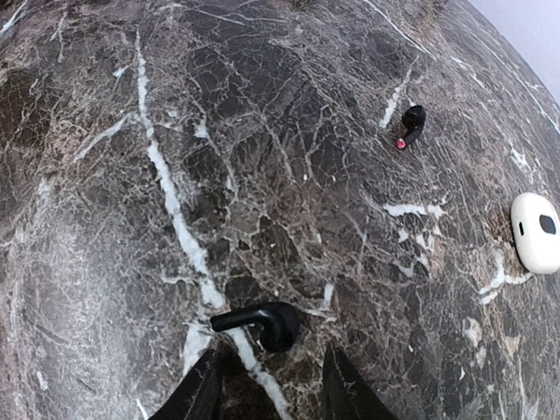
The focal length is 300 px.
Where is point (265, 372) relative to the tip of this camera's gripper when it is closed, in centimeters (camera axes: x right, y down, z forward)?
(-0.3, 0.7, 0.6)

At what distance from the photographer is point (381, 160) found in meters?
0.151

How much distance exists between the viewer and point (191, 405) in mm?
61

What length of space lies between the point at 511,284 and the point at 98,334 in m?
0.210

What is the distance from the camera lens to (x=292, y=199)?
0.132 metres

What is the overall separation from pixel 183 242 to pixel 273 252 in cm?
3.6

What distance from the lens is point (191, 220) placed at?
0.119 metres

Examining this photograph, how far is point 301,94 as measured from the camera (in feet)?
0.530

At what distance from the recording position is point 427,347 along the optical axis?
0.112 metres

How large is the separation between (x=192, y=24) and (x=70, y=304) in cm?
18.9

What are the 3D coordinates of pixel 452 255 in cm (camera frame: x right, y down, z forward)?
(9.3, 2.3, 13.4)

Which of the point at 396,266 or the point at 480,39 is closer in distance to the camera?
the point at 396,266

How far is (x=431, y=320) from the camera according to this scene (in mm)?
118

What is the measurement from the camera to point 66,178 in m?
0.116

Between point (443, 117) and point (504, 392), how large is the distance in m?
0.179

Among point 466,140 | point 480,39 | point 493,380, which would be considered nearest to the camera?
point 493,380

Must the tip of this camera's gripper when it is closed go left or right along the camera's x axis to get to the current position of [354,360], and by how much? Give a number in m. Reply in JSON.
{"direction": "right", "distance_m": 0.033}

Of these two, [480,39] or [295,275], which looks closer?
[295,275]

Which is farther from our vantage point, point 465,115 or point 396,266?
point 465,115

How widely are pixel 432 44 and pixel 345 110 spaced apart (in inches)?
6.75

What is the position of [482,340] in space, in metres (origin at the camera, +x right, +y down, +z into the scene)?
(0.107, 0.066, 0.117)

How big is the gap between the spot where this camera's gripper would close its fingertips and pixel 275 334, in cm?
1.0

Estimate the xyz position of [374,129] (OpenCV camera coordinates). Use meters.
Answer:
(0.059, -0.047, 0.160)

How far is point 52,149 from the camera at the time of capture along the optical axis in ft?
0.398

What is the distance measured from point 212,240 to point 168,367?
5.3 cm

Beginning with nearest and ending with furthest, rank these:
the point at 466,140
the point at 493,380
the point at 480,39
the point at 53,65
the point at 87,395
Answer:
the point at 87,395 < the point at 493,380 < the point at 53,65 < the point at 466,140 < the point at 480,39

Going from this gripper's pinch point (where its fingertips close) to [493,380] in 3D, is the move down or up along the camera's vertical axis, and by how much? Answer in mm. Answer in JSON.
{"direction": "down", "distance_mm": 36}
